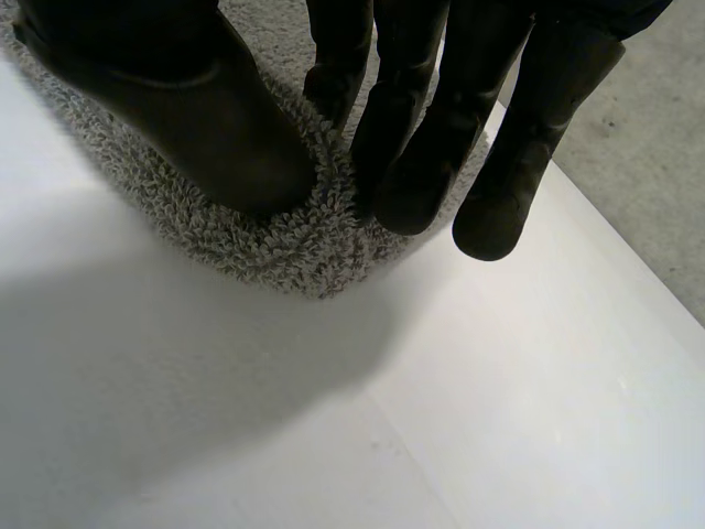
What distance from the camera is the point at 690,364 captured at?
444 millimetres

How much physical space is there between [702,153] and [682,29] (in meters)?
0.141

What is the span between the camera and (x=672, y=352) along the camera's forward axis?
0.438 meters

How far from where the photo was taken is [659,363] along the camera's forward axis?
414 mm

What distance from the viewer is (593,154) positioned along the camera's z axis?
1.832 feet

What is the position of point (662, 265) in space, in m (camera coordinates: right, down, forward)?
(0.393, 0.005, 0.538)

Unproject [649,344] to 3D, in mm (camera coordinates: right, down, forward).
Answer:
(295, 82, 422)

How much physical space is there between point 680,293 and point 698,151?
6.72 inches

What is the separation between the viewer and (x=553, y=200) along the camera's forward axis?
0.489 meters

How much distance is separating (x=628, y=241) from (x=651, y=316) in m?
0.135

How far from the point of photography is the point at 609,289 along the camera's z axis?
17.19 inches

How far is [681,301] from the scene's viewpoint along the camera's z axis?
1.743 ft

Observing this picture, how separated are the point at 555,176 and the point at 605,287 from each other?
0.169 meters

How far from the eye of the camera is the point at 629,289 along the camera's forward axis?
46.3 centimetres

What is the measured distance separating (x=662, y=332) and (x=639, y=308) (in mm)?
35

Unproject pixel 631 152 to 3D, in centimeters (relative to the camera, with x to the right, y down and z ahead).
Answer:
(35.1, -13.4, 53.3)

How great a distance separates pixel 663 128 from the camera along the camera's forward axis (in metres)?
0.510

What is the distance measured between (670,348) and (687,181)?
208 millimetres
